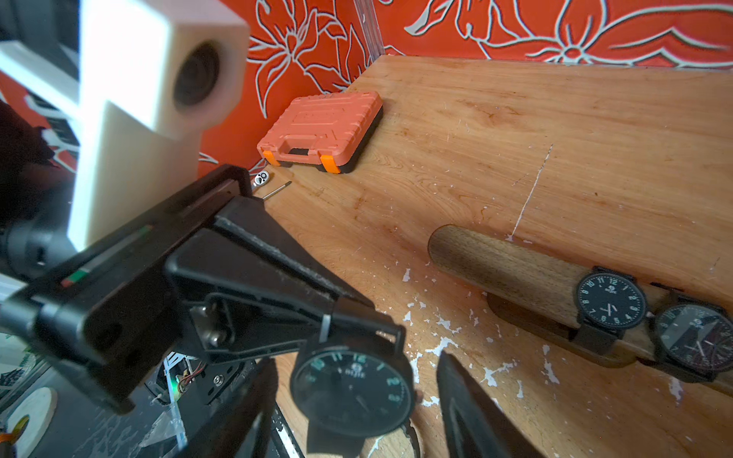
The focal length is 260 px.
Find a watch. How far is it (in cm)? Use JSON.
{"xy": [609, 296], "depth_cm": 19.4}
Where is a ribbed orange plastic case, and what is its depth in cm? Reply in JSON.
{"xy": [324, 128], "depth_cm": 55.1}
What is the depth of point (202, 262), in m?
0.099
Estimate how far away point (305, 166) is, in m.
0.599
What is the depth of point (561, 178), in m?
0.355
